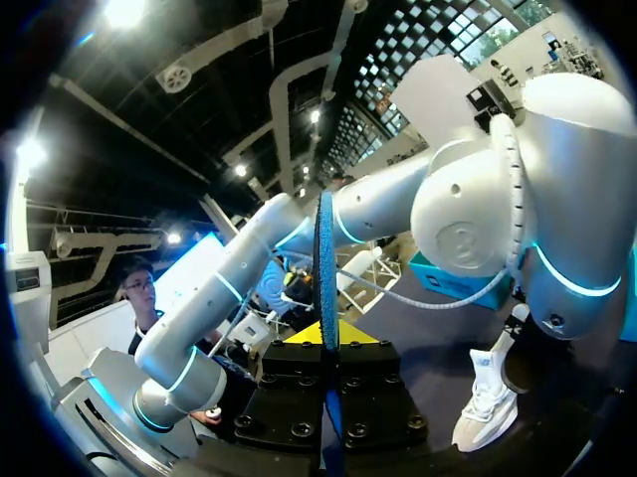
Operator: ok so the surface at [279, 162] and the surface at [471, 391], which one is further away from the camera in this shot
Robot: the surface at [279, 162]
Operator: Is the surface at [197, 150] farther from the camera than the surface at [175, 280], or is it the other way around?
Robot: the surface at [197, 150]
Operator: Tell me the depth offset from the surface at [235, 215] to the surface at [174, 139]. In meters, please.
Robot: -3.34 m
